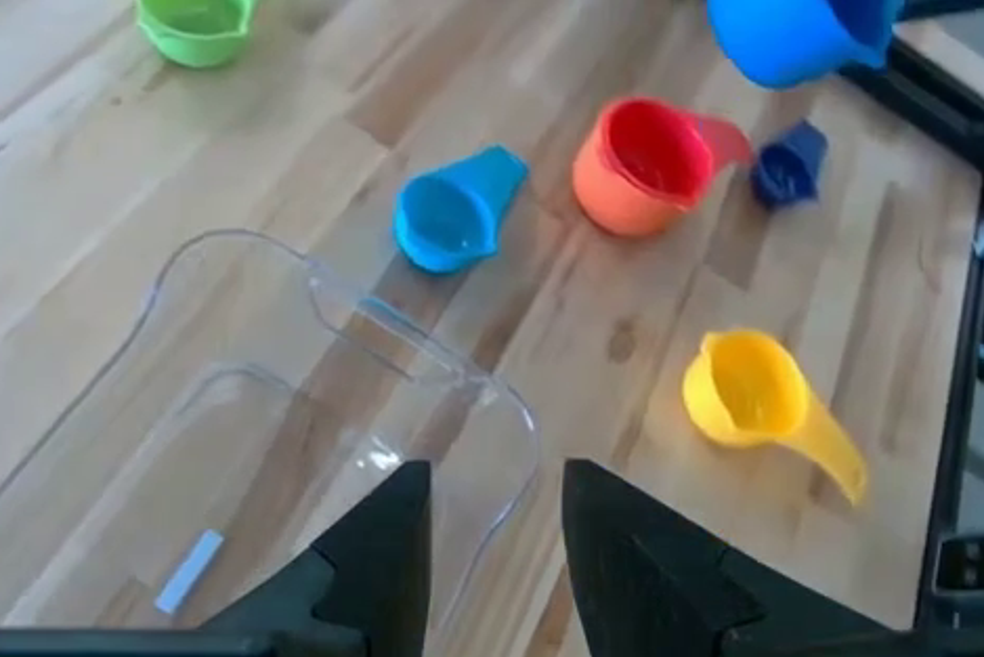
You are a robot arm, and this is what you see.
Q1. Figure out whether the yellow measuring cup lies left or right of the hand.
(1) right
(2) left
A1. 1

Q2. Depth of the yellow measuring cup from the viewer?
(1) 44.0 cm
(2) 182.7 cm
(3) 70.8 cm
(4) 113.7 cm
A2. 1

